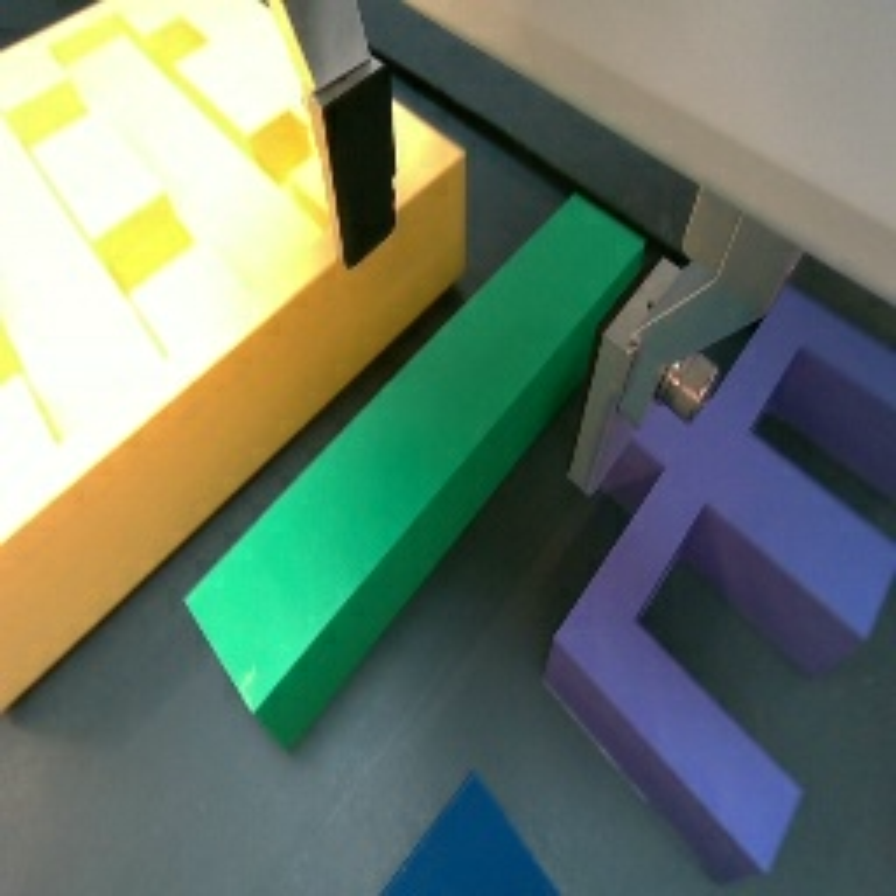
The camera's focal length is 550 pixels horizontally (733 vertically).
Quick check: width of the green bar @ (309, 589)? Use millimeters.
about 53 millimeters

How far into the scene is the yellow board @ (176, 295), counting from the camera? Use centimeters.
about 19.8 centimeters

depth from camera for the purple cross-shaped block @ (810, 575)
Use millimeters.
about 169 millimeters

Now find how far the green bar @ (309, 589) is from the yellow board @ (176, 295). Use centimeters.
about 9.9 centimeters

